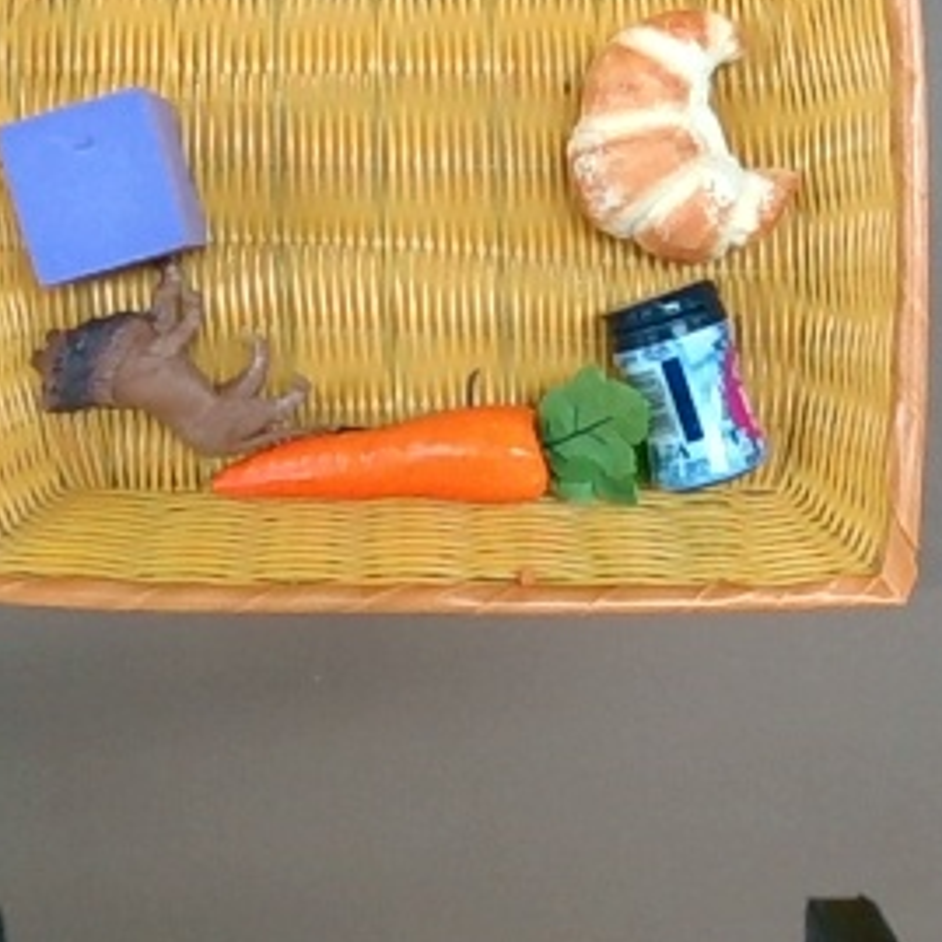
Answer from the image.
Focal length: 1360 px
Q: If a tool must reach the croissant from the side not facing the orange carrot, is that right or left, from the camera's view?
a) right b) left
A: a) right
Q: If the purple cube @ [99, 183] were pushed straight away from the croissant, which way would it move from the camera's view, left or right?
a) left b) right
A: a) left
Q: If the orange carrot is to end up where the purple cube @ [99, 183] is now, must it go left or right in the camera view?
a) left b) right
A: a) left
